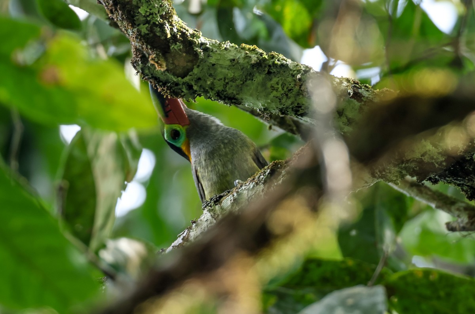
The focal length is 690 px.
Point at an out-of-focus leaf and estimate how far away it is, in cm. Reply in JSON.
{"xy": [96, 182], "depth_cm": 86.5}
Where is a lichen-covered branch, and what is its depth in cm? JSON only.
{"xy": [232, 201], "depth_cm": 77.5}
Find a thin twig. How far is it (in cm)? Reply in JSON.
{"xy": [16, 139], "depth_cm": 82.9}
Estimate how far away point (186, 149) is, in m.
1.145
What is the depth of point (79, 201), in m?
0.868
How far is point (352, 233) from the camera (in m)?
0.952
